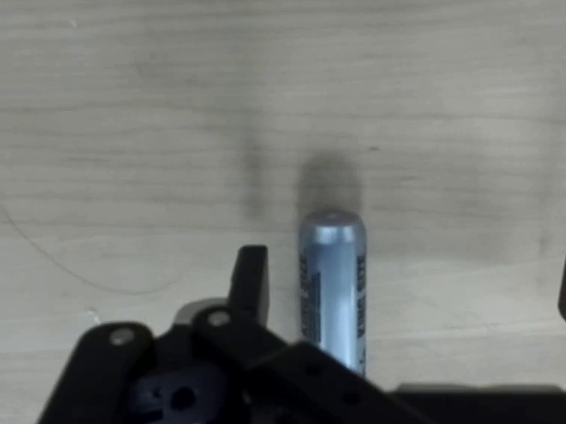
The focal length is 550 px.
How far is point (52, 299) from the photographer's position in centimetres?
18.5

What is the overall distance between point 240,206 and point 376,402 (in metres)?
0.100

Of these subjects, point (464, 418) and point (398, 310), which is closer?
point (464, 418)

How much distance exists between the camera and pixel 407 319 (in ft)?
0.617

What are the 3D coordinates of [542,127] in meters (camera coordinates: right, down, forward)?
(0.081, -0.026, 0.166)

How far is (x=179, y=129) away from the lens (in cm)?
16.6

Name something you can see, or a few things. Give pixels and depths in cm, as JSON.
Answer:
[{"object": "marker", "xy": [334, 276], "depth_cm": 16.1}]

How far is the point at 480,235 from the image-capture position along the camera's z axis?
0.583ft

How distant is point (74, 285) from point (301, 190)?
8.1cm

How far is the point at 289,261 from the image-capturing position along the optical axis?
18.1cm

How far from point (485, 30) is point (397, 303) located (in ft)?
0.301

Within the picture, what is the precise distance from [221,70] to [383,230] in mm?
71

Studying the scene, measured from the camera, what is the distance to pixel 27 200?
0.174 metres

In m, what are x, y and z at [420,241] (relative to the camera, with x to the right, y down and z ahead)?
(0.045, 0.010, 0.178)

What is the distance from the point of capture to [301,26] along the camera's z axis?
156mm

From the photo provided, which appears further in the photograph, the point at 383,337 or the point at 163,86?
the point at 383,337

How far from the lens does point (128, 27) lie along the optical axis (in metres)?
0.157

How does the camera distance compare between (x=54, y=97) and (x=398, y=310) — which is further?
(x=398, y=310)
